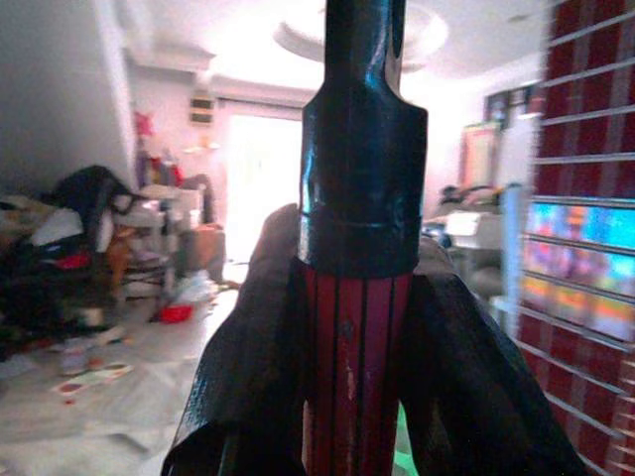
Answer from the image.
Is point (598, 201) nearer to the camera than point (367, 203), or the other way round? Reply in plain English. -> Weighing point (367, 203) against point (598, 201) for camera distance, the nearer is point (367, 203).
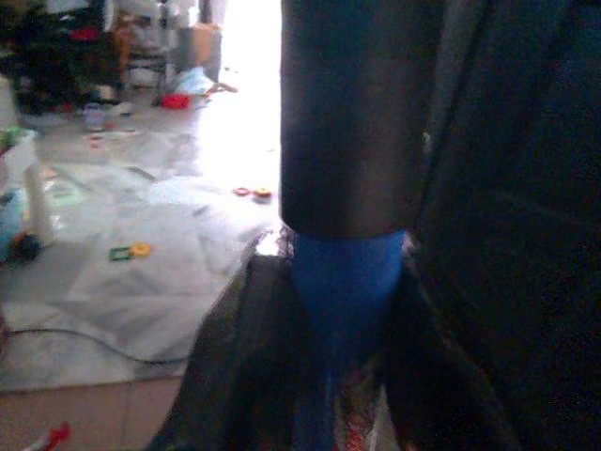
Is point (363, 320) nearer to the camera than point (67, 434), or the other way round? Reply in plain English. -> Weighing point (67, 434) against point (363, 320) for camera distance, the nearer is point (363, 320).
